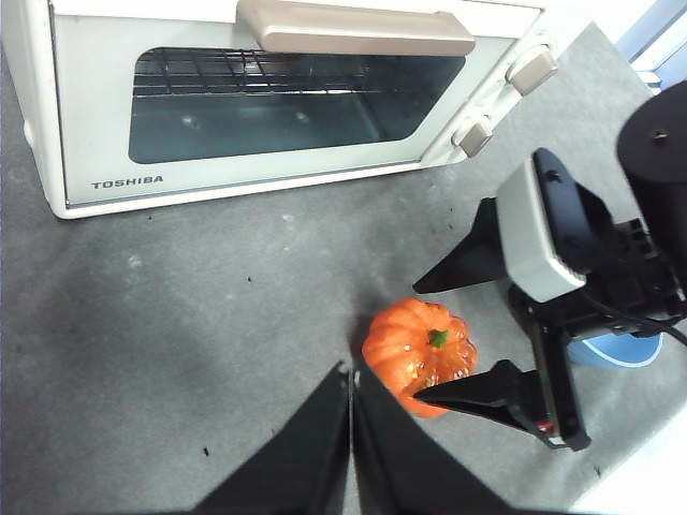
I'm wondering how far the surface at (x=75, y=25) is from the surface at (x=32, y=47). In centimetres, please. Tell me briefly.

The distance from the surface at (x=32, y=47) to the surface at (x=75, y=25) is 2.2 cm.

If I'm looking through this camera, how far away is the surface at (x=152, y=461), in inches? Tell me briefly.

The camera is separated from the surface at (x=152, y=461) by 11.2 in.

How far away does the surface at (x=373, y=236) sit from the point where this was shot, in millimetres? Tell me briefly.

The surface at (x=373, y=236) sits 439 mm from the camera.

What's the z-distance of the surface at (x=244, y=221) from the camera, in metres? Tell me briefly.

The surface at (x=244, y=221) sits 0.391 m from the camera.

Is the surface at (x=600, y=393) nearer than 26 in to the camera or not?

Yes.

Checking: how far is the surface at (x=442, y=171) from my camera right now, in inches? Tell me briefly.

The estimated depth of the surface at (x=442, y=171) from the camera is 20.7 in.

